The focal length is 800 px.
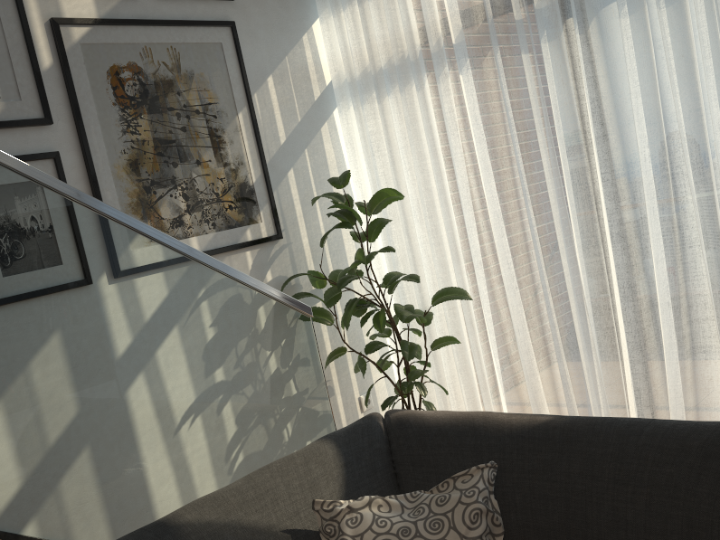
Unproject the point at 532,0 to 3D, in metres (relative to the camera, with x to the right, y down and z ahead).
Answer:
(0.70, -1.09, 3.30)

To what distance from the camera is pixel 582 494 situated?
1.56 meters

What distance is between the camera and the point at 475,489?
5.31ft

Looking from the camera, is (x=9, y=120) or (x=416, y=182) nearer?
(x=9, y=120)

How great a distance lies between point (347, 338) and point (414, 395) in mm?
438

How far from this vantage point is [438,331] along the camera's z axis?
3.79 metres

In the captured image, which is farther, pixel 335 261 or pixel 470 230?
pixel 335 261

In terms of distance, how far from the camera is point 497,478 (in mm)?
1703

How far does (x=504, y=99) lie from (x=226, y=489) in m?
2.16

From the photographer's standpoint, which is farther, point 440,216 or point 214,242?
point 440,216

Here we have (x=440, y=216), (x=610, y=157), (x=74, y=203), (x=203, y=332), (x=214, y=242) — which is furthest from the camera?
(x=440, y=216)

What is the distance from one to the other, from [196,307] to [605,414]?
1.98m

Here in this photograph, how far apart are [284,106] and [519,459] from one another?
2505 mm

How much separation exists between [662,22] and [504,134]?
32.5 inches

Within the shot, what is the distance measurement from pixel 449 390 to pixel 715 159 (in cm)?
157

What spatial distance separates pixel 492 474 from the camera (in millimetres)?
1651

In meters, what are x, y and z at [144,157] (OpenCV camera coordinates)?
(-0.86, -0.45, 3.21)

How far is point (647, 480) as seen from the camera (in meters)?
1.49

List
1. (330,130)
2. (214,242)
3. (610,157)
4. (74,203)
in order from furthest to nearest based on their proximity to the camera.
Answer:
(330,130)
(214,242)
(610,157)
(74,203)

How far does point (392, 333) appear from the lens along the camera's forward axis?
4004mm

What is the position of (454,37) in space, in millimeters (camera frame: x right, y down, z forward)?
(395, -971, 3397)

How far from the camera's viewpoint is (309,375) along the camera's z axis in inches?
87.0

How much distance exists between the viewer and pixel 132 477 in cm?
180
